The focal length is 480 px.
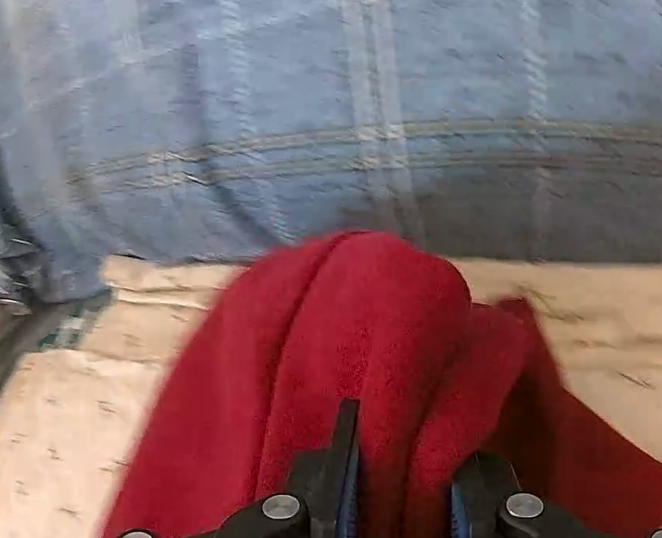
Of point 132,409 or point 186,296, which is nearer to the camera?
point 132,409

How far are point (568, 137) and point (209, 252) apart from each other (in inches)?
9.67

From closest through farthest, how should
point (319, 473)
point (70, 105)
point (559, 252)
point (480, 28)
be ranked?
point (319, 473) → point (480, 28) → point (559, 252) → point (70, 105)

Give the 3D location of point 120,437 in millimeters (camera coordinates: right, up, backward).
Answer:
(-134, -102, -269)

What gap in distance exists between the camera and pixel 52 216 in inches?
15.14

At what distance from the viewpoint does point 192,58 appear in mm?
256

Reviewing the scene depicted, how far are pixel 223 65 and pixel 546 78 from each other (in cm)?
17.1

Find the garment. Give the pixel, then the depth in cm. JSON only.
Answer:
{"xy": [377, 346], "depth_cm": 10.1}

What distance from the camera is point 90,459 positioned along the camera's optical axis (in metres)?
0.267

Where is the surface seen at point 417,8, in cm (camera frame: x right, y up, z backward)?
(3.6, 12.1, -19.8)

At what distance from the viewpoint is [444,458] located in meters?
0.086

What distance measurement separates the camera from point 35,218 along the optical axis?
15.88 inches

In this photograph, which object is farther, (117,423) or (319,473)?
(117,423)

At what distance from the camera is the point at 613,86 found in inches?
6.89

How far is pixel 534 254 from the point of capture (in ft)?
0.799

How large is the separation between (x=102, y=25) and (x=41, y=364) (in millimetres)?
286

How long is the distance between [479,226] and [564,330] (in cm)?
7.0

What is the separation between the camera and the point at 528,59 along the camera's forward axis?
0.187 metres
